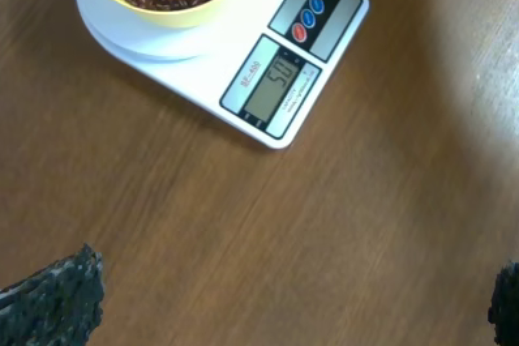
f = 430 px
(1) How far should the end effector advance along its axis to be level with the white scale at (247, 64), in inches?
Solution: about 9.8 in
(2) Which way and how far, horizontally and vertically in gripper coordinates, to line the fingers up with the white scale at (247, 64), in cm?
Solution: left by 4.4 cm, down by 2.5 cm
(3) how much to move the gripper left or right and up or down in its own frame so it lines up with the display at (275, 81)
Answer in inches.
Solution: left by 0.9 in, down by 1.5 in
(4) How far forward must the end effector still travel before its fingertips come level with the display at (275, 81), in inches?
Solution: about 9.6 in
